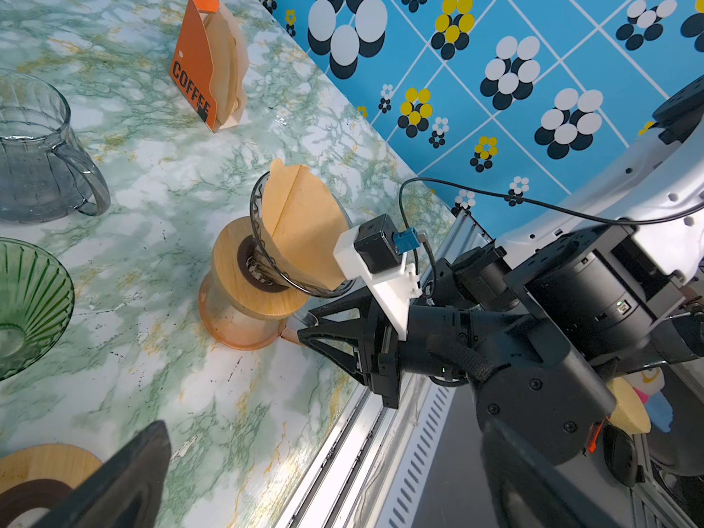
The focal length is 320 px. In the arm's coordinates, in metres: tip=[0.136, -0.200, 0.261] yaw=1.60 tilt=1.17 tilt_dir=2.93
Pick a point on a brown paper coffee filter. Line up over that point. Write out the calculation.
Brown paper coffee filter: pixel (302, 220)
Where the gripper would land: (177, 484)
Offset right in the picture ≈ 0.034 m
Offset up in the picture ≈ 0.169 m
Picture right, in the arm's axes = (cos(yaw), sin(yaw)) = (cos(1.60), sin(1.60)) = (-0.029, 1.000)
Picture up, in the arm's axes = (-sin(yaw), cos(yaw)) = (-1.000, -0.029)
Move = offset right * picture right + offset up * picture up = 0.034 * (-0.029, 1.000) + 0.169 * (-1.000, -0.029) = (-0.170, 0.029) m
New position = tip + move = (0.136, -0.200) + (-0.170, 0.029) = (-0.034, -0.171) m
Length of the move = sqrt((-0.170)^2 + 0.029^2) = 0.172 m
Lined up before the move (within 0.02 m)? 0.172 >= 0.02, so no
